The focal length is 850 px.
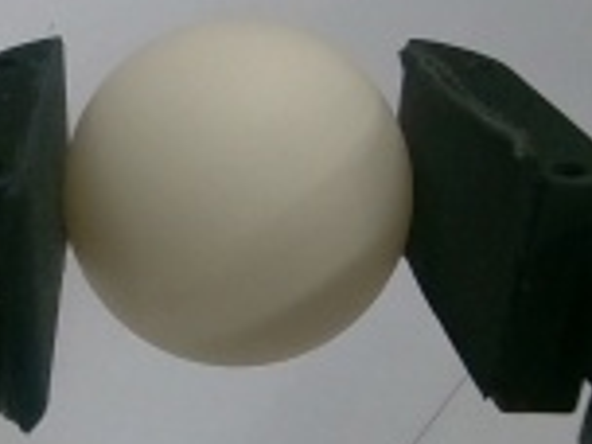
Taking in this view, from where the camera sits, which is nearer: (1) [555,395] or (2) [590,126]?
(1) [555,395]

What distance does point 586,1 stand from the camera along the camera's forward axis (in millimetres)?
429

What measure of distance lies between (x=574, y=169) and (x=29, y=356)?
0.058 metres

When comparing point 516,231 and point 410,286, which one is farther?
point 410,286

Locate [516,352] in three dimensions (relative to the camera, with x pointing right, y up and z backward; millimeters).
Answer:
(22, -13, -92)

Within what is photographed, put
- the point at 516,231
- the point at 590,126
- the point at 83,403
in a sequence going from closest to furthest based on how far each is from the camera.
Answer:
the point at 516,231, the point at 83,403, the point at 590,126

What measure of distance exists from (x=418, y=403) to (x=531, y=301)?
0.603 ft

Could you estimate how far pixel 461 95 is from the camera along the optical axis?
0.100 metres

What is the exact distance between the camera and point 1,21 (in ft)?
0.987

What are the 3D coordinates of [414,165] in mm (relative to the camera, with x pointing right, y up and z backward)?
(15, 7, -113)

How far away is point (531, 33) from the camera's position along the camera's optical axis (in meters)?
0.400

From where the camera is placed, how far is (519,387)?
94mm

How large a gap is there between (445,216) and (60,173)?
0.155ft

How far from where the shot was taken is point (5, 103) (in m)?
0.092

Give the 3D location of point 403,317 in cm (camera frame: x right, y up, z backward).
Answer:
(3.4, -3.1, -28.3)

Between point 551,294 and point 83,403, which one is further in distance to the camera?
point 83,403

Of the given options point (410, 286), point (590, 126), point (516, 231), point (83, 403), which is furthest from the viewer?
point (590, 126)

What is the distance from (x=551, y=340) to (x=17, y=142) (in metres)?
0.059

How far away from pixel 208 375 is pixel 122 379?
0.025 m

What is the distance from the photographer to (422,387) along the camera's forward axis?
270 millimetres

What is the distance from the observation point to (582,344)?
0.092 meters

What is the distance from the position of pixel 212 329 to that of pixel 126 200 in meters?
0.018

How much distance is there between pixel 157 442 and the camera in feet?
0.757
